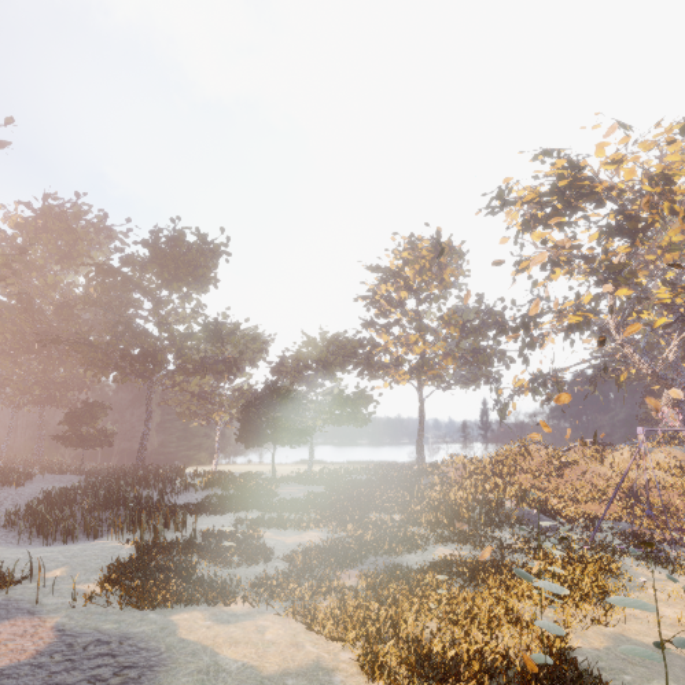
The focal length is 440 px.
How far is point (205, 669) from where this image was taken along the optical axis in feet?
26.7

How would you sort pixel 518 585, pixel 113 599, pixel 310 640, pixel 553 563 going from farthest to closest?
pixel 553 563 > pixel 518 585 > pixel 113 599 > pixel 310 640

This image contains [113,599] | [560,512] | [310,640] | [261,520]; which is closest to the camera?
[310,640]

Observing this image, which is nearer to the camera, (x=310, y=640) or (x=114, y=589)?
(x=310, y=640)

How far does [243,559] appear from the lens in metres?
15.6

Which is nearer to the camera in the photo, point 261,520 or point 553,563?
point 553,563

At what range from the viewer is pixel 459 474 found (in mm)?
41235

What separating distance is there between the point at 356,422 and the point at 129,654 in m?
48.0

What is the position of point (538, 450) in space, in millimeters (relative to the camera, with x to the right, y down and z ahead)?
(17825, 10125, 41146)

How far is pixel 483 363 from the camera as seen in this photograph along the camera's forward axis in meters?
57.6

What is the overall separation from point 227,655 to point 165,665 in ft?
4.04

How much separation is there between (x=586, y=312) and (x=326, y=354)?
30522 mm

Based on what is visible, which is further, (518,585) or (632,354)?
(632,354)

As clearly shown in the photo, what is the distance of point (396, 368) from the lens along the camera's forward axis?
5763 centimetres

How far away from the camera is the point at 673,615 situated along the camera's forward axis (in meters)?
12.2

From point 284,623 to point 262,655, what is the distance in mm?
1706

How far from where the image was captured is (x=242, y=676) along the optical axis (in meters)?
7.97

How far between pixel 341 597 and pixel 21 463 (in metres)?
54.6

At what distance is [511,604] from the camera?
11.5 meters

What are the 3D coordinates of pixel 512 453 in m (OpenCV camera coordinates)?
(15.74, 10.57, 41.76)

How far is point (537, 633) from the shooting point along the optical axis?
32.5ft

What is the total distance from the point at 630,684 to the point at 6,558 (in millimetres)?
19289

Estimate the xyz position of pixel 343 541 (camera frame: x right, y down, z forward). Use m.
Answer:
(0.00, 8.20, 17.59)
